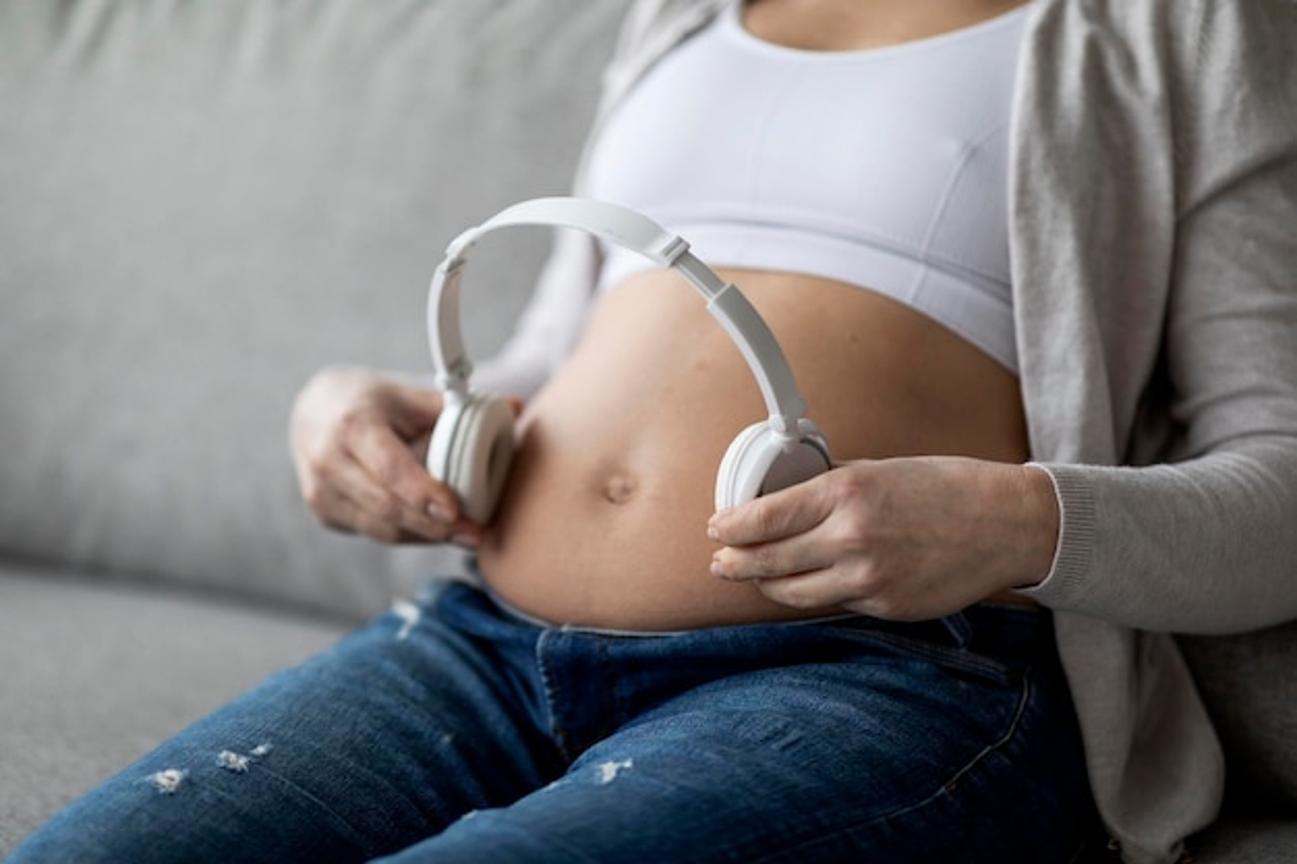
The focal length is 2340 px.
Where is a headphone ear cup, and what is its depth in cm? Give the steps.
Location: (475, 452)
Edge pixels: (471, 519), (477, 394)
Size in pixels = sqrt((477 - 471)^2 + (519 - 394)^2) = 125 px
True size ≈ 6.4 cm
Depth = focal length * true size / size in pixels = 2340 * 6.4 / 125 = 119.8 cm
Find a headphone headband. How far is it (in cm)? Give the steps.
Location: (639, 243)
Edge pixels: (444, 260), (771, 334)
Size in pixels = sqrt((771 - 444)^2 + (334 - 260)^2) = 335 px
True size ≈ 15.0 cm
Depth = focal length * true size / size in pixels = 2340 * 15.0 / 335 = 104.8 cm
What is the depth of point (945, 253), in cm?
121.5
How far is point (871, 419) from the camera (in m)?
1.170
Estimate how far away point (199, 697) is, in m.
1.395
